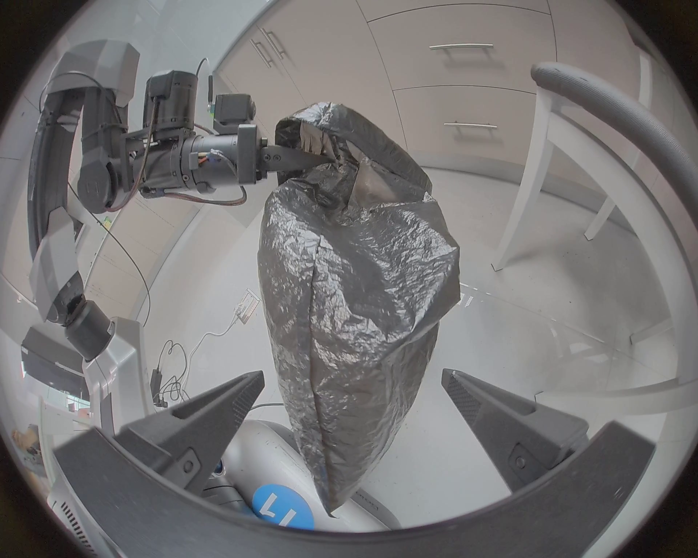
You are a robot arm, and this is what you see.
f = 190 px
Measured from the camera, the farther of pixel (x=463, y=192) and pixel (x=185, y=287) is pixel (x=185, y=287).
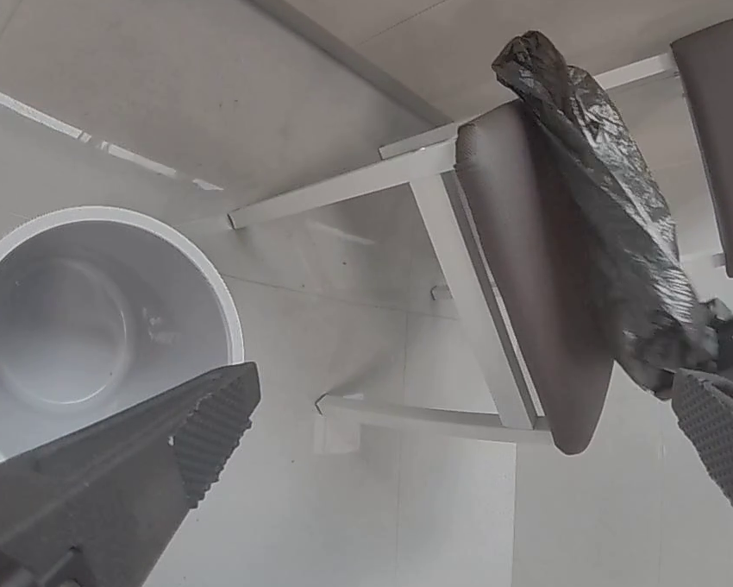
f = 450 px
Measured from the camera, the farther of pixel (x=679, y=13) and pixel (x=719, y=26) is pixel (x=679, y=13).
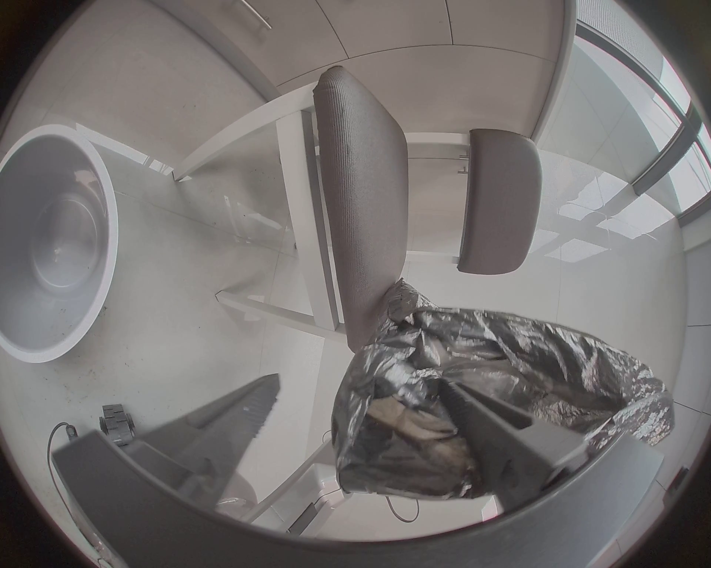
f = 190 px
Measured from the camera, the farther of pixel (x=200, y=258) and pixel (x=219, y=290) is pixel (x=219, y=290).
